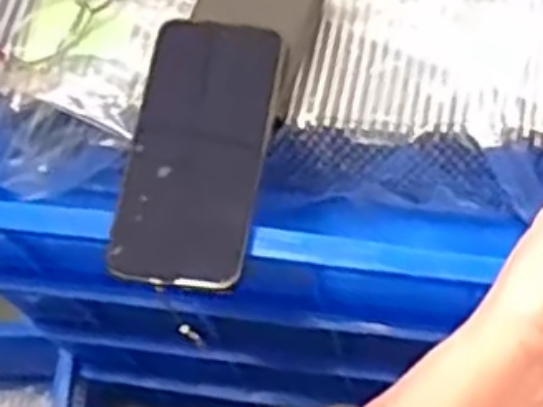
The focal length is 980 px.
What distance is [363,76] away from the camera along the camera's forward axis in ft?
1.980

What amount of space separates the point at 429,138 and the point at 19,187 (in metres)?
0.263

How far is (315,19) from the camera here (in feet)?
2.010

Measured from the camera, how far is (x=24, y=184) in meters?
0.646

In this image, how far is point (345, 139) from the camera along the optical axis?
59.7cm

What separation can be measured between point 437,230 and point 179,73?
0.665 feet

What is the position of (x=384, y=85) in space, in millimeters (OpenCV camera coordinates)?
(70, -73, 599)

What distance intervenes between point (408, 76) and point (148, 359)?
0.363 meters

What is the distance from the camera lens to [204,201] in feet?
1.791

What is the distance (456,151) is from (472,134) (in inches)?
0.93

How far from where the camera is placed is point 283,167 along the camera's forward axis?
2.036ft

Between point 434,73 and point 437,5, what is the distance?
0.049 metres

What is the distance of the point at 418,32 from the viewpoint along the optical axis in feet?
2.000

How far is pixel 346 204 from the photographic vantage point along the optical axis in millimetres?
643

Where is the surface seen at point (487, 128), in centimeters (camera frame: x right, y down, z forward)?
(12.7, -4.5, 56.6)

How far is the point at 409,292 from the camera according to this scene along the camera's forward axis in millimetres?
638

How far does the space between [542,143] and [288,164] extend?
0.523 feet

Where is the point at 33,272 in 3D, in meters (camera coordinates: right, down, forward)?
(-0.158, 0.047, 0.679)
